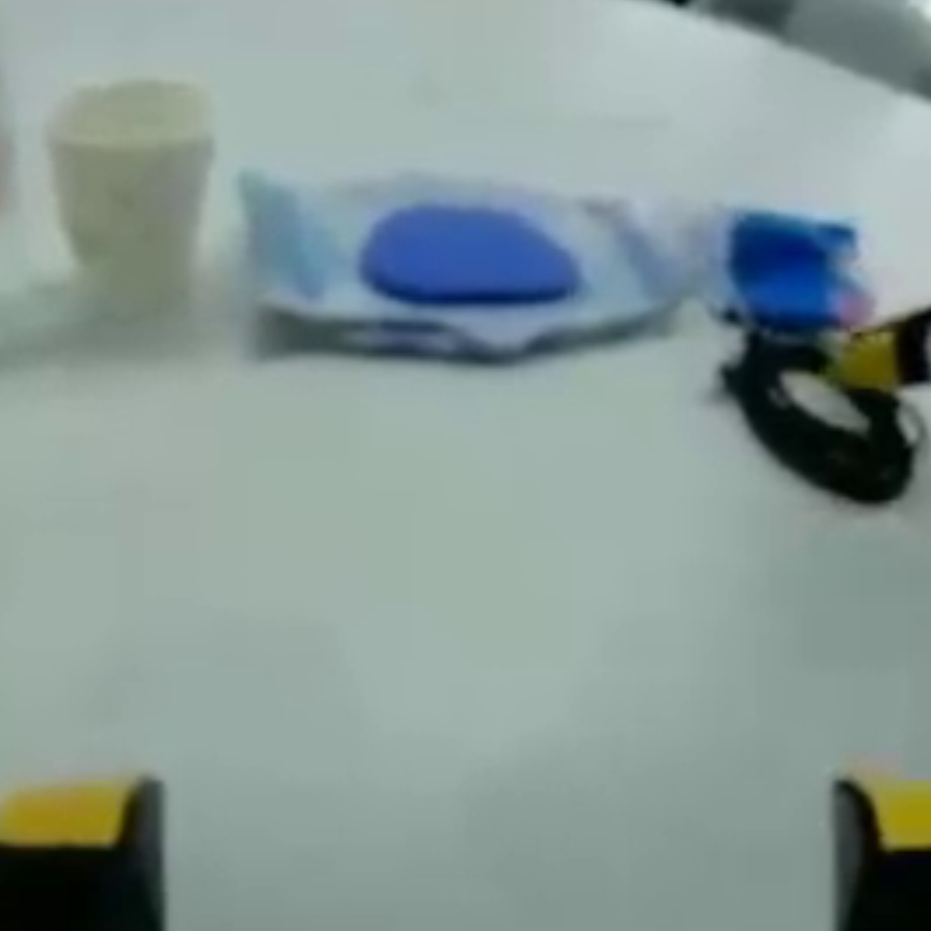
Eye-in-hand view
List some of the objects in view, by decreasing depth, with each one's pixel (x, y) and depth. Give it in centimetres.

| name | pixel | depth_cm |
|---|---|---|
| blue plastic object | [785, 274] | 41.5 |
| blue plastic object | [442, 253] | 33.8 |
| blue wet wipes pack | [390, 264] | 32.1 |
| beige paper cup | [131, 159] | 22.5 |

